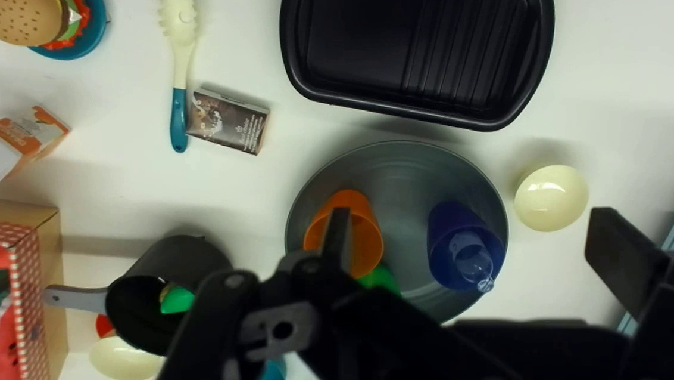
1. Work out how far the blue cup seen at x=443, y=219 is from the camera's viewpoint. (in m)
0.464 metres.
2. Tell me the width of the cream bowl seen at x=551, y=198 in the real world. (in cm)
8.2 centimetres.
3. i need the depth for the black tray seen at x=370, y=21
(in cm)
41.9 centimetres.
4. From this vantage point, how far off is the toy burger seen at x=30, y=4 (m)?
0.348 metres.
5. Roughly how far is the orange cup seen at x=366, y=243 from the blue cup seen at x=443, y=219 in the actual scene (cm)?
8.6 centimetres.
